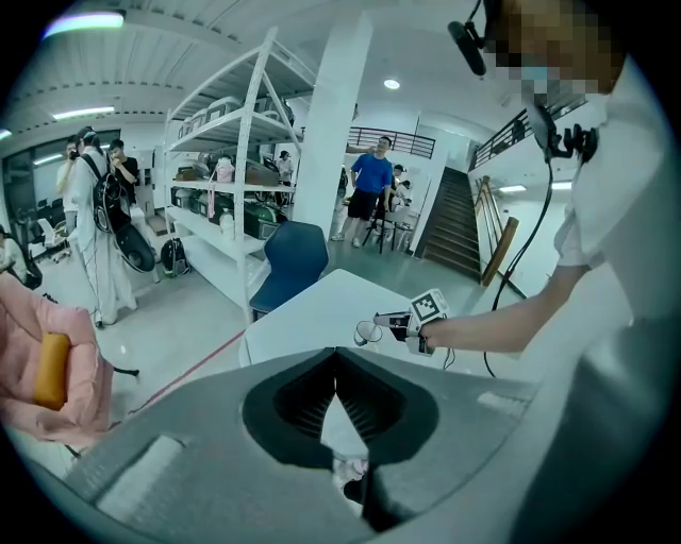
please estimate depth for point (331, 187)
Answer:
around 1.16 m
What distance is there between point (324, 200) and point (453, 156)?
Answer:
around 6.13 m
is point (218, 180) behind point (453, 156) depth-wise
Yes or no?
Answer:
no
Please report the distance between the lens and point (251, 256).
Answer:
around 1.81 m
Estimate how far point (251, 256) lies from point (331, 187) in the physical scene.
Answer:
around 1.29 m
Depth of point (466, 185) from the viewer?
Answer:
around 3.79 m
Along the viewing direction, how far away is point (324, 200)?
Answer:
around 1.18 m
